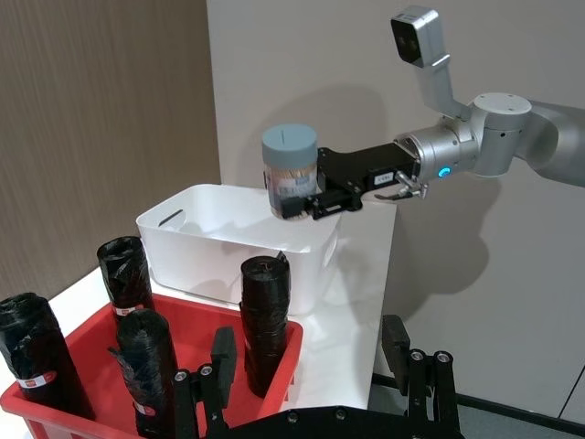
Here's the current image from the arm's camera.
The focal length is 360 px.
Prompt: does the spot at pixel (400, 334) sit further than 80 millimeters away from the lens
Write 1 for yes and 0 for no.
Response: 1

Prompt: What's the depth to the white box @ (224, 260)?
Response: 509 millimeters

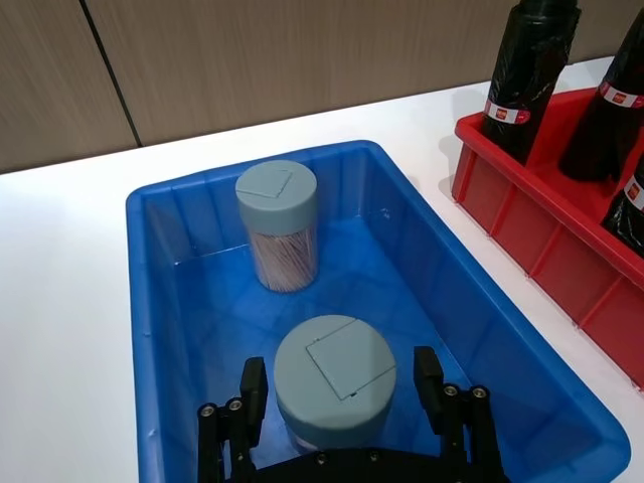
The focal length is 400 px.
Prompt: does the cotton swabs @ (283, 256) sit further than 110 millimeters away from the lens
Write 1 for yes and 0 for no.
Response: 1

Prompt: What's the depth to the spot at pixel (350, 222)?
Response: 330 millimeters

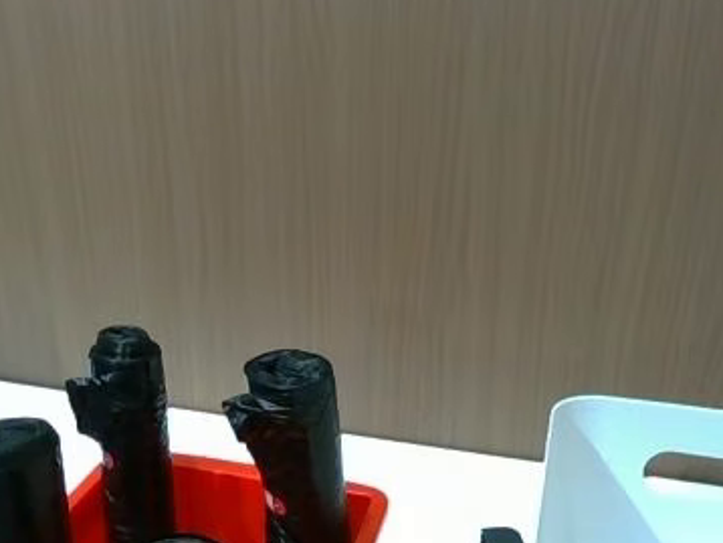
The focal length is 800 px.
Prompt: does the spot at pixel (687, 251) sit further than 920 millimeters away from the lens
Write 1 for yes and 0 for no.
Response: 0

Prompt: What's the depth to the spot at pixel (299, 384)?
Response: 375 millimeters

